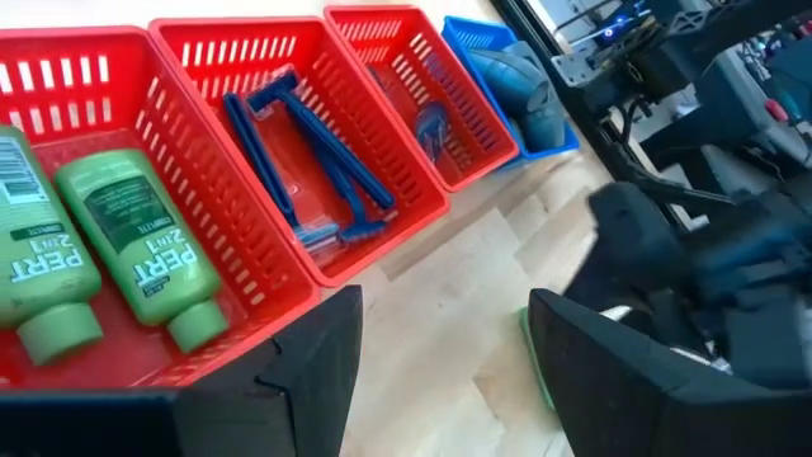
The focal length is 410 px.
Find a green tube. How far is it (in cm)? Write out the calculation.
Location: (108, 183)
Opposite edges: (92, 156), (205, 342)
Apparent size = √((205 − 92)² + (342 − 156)²) = 218 px
Physical size ≈ 9.6 cm
Depth = focal length × physical size / apparent size = 410 × 9.6 / 218 = 18.1 cm
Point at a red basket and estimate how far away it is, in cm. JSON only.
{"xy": [94, 97], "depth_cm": 19.3}
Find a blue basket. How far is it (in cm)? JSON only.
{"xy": [497, 36], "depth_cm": 42.6}
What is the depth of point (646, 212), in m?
0.22
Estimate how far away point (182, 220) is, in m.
0.19
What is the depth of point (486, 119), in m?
0.34
